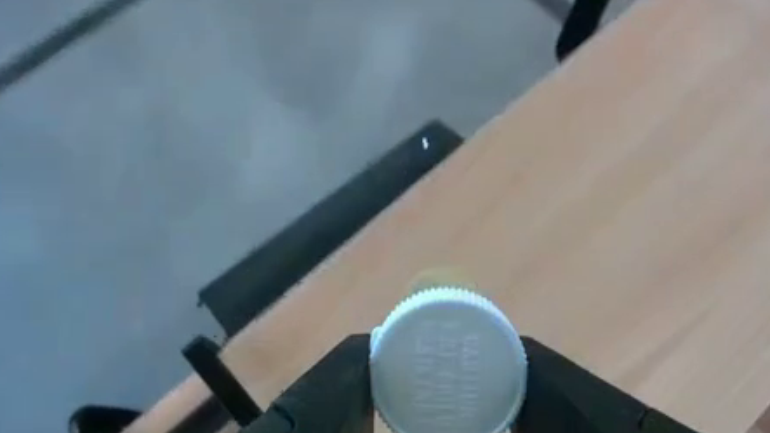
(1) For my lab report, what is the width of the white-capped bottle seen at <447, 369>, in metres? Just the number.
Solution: 0.027
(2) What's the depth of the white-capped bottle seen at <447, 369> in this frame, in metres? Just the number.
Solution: 0.091
